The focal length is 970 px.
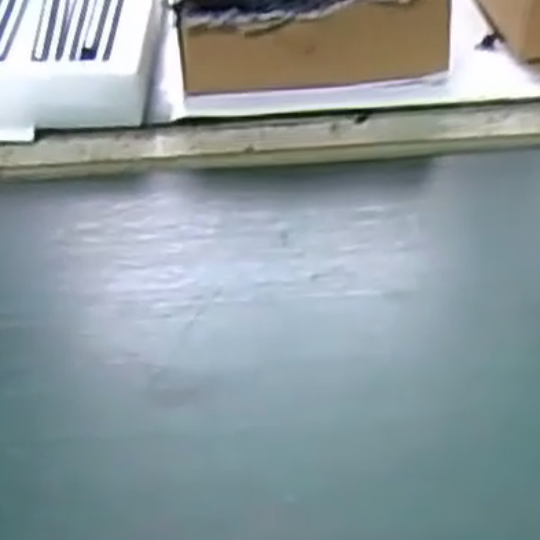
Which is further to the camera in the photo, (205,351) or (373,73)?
(373,73)

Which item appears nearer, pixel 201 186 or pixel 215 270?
pixel 215 270

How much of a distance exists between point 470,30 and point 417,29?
0.411 feet

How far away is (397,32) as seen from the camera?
0.760m

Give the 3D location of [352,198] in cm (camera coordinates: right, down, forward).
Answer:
(5.6, -4.8, 68.4)

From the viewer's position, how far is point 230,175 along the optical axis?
2.323 ft

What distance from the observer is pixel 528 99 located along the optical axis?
0.773 m

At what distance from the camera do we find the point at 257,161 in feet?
2.363

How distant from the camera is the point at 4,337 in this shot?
0.573 metres

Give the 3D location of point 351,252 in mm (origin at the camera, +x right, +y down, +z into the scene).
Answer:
(51, -11, 632)

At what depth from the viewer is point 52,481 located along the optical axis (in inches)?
18.86

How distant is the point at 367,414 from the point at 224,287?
14.0cm

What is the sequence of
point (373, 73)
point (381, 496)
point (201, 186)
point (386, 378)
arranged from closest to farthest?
point (381, 496) < point (386, 378) < point (201, 186) < point (373, 73)

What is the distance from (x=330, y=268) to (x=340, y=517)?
196 mm

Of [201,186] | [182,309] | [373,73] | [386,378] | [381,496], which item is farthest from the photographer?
[373,73]

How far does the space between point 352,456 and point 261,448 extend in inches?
1.82

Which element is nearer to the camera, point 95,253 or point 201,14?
point 95,253

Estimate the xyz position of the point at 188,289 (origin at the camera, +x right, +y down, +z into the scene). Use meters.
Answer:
(-0.051, 0.012, 0.603)

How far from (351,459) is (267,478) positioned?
0.145ft

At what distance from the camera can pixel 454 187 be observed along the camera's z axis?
69.1cm

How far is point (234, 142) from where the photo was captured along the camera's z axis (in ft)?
2.414

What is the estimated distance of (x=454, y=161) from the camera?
71.7 cm

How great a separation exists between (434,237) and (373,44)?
7.71 inches
